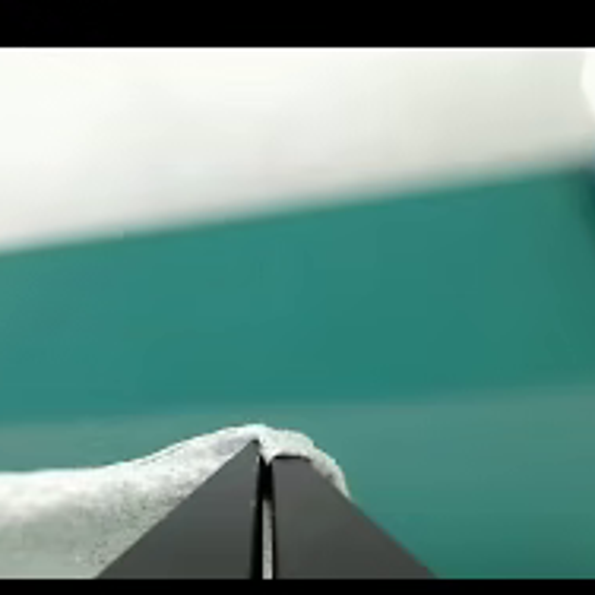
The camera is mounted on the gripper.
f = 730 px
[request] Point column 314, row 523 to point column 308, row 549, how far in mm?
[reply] 8
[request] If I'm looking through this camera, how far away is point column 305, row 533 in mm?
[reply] 116
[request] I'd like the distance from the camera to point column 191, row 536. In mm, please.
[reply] 112
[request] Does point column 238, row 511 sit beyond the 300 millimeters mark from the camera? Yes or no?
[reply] No.
